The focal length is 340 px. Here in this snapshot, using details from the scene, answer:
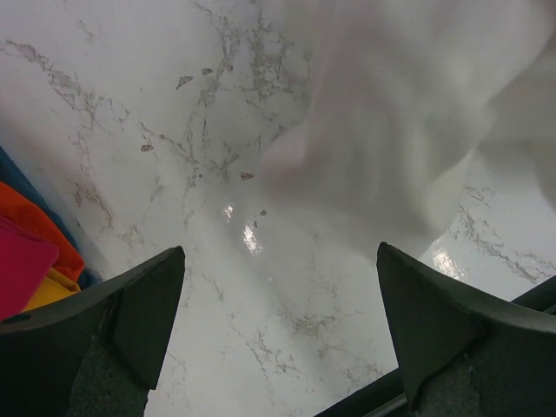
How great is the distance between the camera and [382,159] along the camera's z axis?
281mm

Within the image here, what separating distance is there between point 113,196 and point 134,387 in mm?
218

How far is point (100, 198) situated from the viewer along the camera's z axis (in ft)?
0.930

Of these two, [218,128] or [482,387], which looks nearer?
[482,387]

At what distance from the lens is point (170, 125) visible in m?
0.278

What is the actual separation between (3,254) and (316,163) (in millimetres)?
218

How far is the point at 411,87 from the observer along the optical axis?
0.268m

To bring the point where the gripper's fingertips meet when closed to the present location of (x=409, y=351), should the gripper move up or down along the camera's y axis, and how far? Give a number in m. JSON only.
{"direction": "down", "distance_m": 0.028}

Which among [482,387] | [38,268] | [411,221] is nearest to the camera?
[482,387]

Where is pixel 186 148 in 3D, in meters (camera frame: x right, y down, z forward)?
(-0.079, -0.050, 0.280)

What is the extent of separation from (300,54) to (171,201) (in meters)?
0.160

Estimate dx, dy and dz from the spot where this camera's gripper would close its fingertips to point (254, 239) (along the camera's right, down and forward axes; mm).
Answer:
(-23, 6, 140)

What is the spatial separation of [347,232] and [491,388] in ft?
0.729

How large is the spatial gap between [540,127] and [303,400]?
313 mm

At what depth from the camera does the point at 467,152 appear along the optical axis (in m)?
0.282

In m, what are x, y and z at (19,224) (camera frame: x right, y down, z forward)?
(-0.192, 0.011, 0.245)

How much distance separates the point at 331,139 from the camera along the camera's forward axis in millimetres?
281

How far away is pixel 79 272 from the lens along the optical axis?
0.260 metres

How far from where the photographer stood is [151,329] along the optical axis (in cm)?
11.2

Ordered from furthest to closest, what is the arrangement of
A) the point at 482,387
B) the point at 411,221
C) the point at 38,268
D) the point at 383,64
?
the point at 411,221
the point at 383,64
the point at 38,268
the point at 482,387

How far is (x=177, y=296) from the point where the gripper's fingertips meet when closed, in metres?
0.046

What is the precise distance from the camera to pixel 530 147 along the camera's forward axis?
284 mm

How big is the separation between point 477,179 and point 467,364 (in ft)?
0.822

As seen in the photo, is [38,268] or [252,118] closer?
[38,268]

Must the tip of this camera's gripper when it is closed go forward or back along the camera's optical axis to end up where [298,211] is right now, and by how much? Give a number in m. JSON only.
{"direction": "forward", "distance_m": 0.138}

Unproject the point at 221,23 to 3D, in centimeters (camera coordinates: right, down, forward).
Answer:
(-4.9, -14.9, 27.0)
